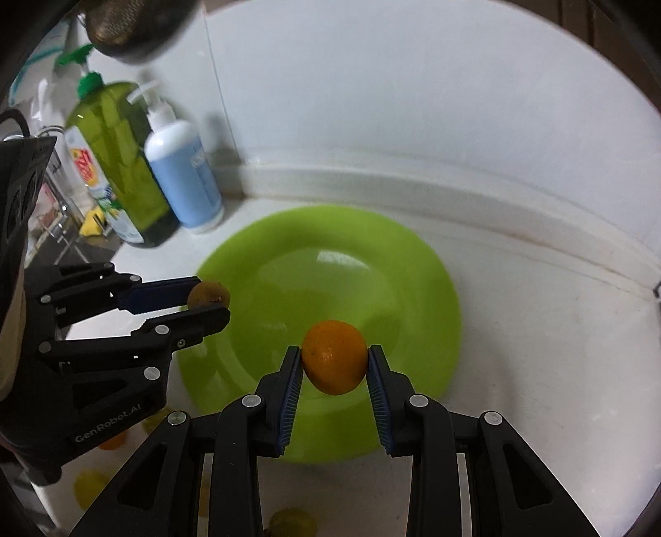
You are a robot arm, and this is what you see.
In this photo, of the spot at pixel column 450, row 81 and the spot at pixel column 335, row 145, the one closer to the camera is the spot at pixel column 450, row 81.
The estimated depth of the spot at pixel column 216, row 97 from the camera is 0.21 m.
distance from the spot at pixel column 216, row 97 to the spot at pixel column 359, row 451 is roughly 0.35 m
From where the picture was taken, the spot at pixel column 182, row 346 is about 0.11 m away.
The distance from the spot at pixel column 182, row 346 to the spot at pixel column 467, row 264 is 0.24 m.
